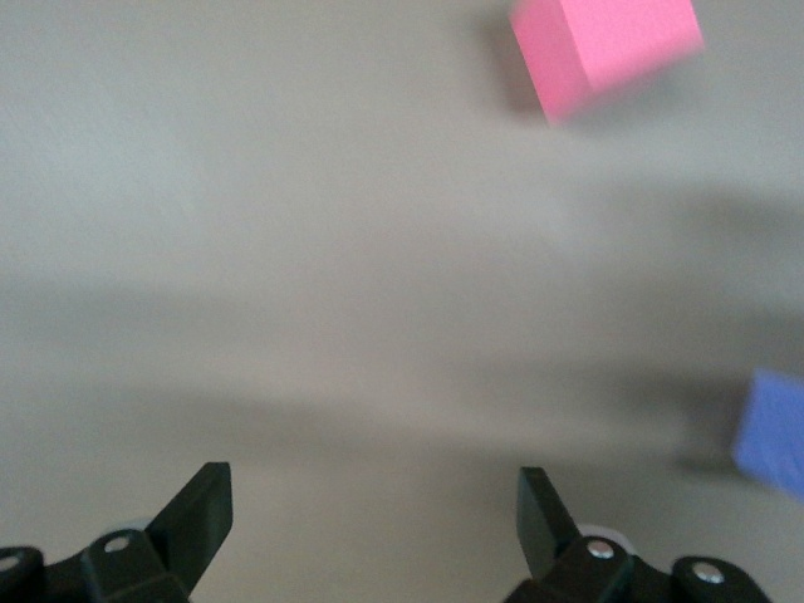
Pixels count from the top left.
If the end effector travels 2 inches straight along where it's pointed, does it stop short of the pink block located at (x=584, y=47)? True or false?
true
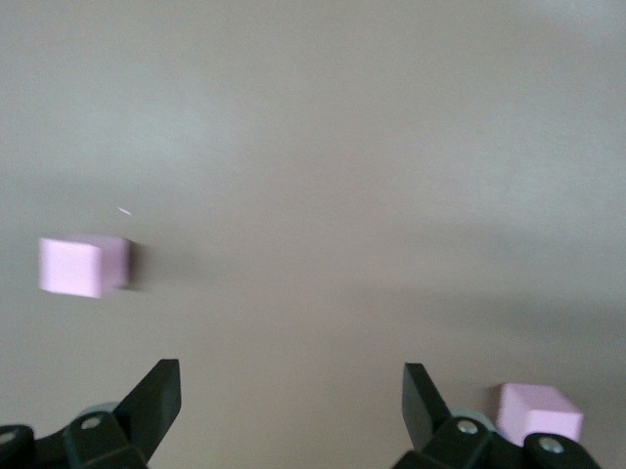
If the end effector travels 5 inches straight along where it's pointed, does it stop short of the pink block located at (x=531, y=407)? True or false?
true
